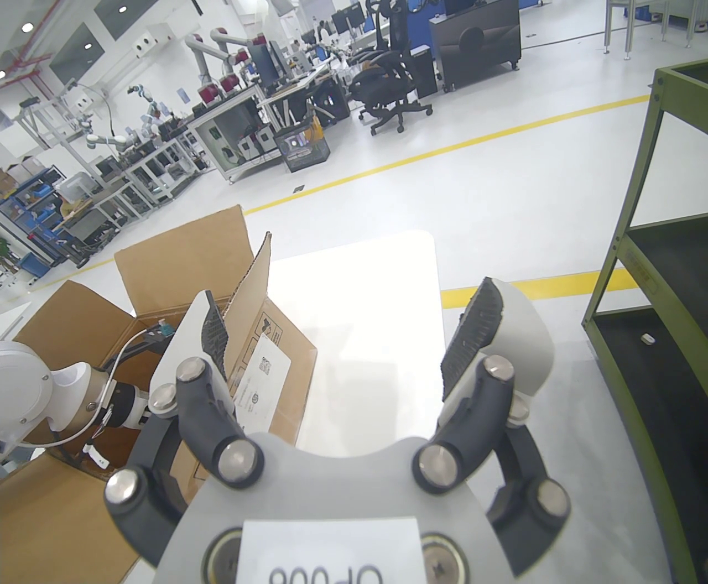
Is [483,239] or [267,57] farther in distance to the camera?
[267,57]

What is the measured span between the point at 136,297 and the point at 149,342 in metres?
0.117

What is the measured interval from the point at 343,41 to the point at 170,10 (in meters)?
2.969

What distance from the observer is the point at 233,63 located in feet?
10.276

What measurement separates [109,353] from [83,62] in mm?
7125

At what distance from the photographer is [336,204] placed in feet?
7.234

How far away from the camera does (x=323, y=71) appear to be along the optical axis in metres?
3.221

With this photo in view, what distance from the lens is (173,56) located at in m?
4.328

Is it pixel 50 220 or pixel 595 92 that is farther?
pixel 50 220

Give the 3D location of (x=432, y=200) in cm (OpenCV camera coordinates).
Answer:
(59.7, -55.1, 174.1)

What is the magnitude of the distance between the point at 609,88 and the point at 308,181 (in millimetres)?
2672

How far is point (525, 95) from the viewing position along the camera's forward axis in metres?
2.171

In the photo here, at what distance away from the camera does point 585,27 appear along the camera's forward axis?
8.856 ft

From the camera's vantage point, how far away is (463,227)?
1.470 m

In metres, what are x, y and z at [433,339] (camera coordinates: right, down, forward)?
(0.133, 0.082, 0.385)

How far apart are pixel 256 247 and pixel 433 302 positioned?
2.086m

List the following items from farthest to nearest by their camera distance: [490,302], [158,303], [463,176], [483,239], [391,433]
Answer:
[463,176] > [483,239] > [158,303] > [391,433] > [490,302]

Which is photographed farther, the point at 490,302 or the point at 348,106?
the point at 348,106

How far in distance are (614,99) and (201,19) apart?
588.4 centimetres

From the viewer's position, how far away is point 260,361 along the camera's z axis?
0.296 metres

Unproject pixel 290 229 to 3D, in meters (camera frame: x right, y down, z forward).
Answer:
(-0.442, -0.447, 2.227)

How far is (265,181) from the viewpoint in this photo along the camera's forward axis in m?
3.269

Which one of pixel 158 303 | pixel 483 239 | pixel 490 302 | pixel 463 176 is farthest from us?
pixel 463 176
